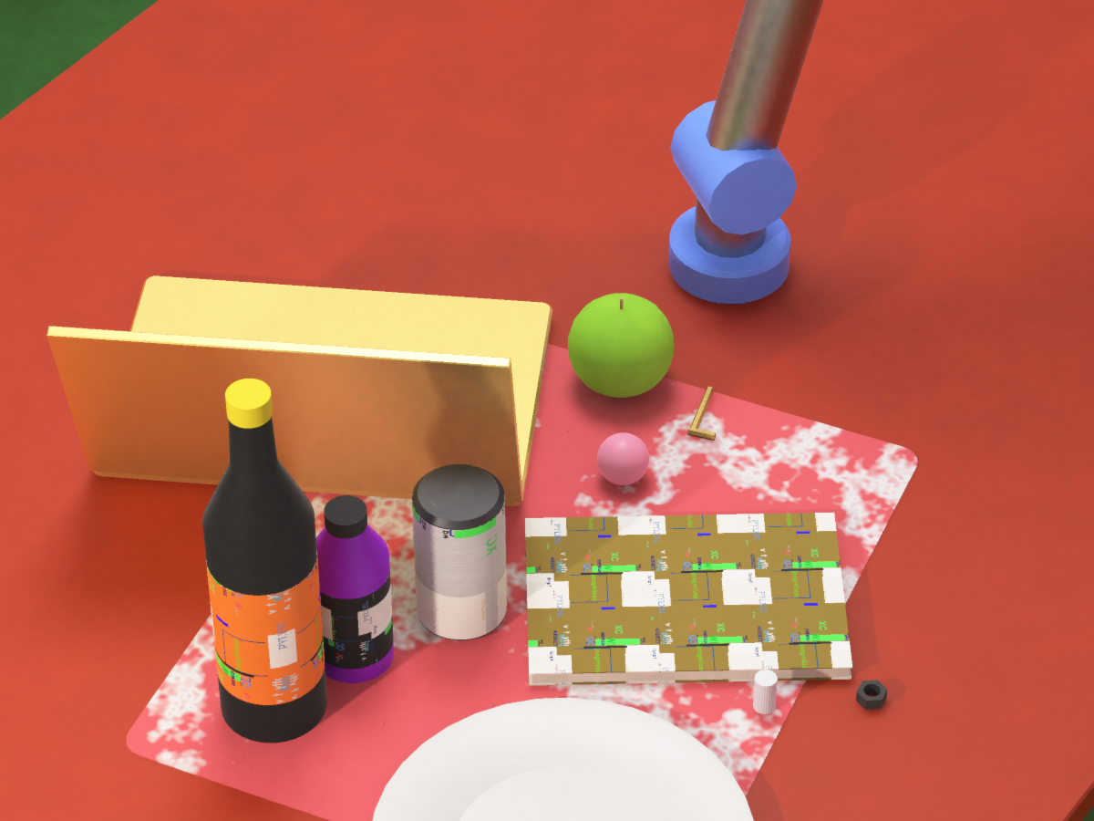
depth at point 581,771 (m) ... 2.4
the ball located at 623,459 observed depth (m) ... 2.6
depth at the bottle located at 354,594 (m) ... 2.5
